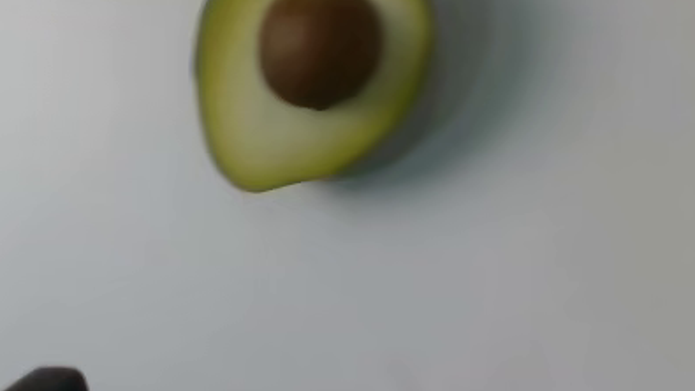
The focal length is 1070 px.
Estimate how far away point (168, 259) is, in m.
0.367
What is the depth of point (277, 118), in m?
0.329
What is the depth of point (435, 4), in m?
0.354
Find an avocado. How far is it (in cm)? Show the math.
Location: (315, 37)
Edges: (196, 71), (431, 19)
Size in the image = sqrt((431 - 196)^2 + (71 - 19)^2) = 241 px
Actual size: about 7.6 cm
Depth = focal length * actual size / size in the image = 1070 * 7.6 / 241 = 33.7 cm
